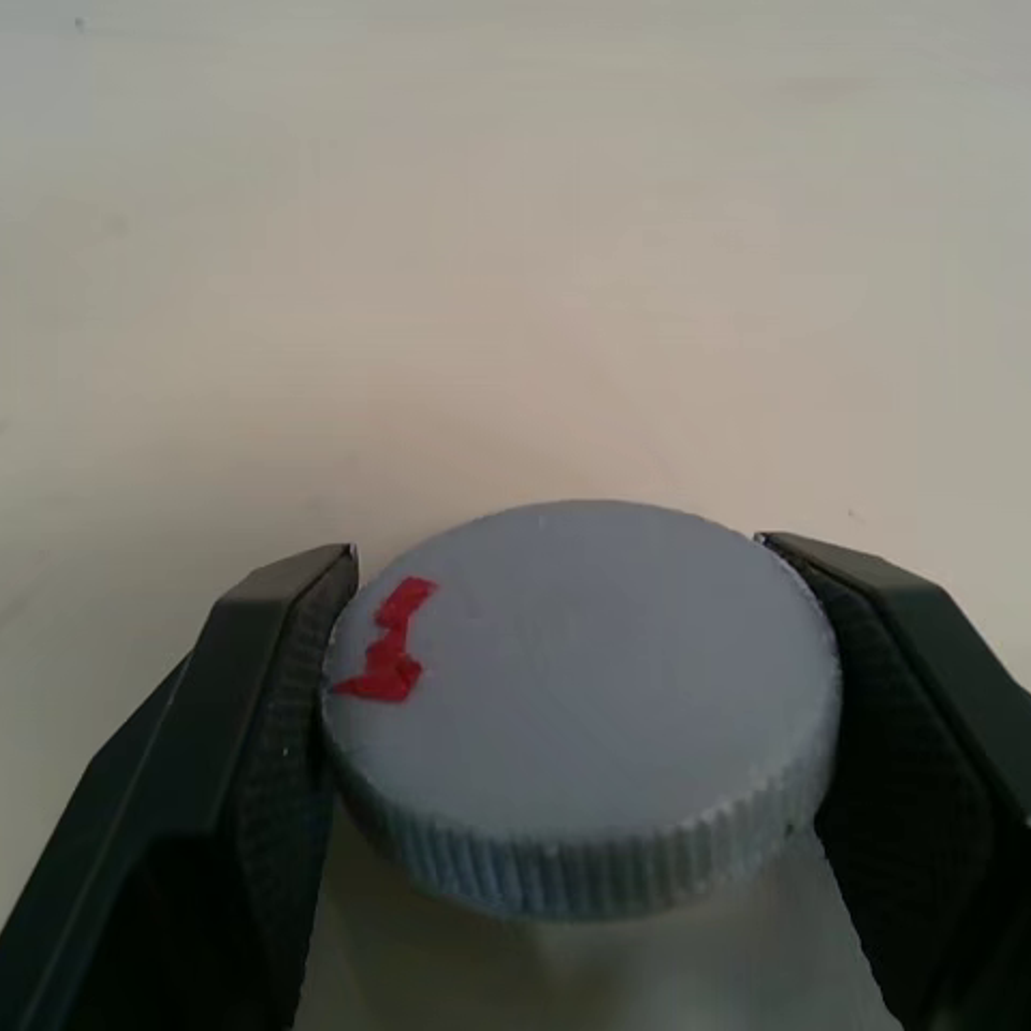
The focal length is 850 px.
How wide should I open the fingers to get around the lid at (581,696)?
about 0.045 m
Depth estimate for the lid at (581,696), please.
about 0.073 m
